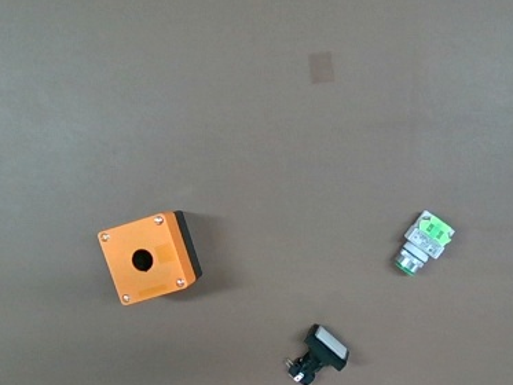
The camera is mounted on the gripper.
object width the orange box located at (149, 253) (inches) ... 3
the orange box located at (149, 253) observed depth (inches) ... 21
